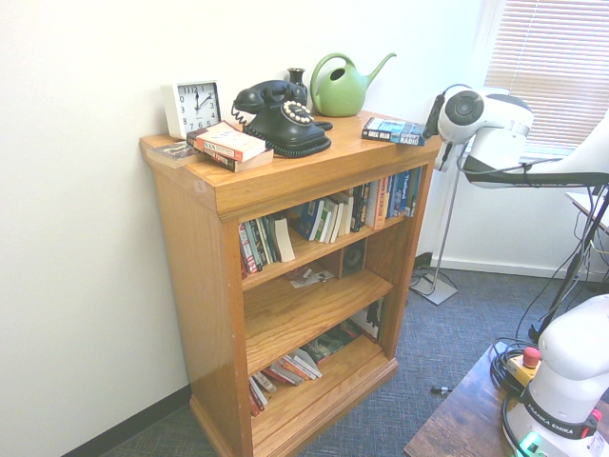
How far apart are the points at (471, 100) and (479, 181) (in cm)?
15.9
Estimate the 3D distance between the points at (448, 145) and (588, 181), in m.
0.317
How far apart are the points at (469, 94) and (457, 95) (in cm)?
2.2
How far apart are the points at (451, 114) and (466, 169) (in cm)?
12.0
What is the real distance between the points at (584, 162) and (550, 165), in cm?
5.7
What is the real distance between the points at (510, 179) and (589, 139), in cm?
13.8
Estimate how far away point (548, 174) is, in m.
0.659
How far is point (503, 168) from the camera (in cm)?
72.6
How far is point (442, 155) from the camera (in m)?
0.902
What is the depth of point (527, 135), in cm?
73.9
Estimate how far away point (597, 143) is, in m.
0.591
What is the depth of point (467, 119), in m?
0.719
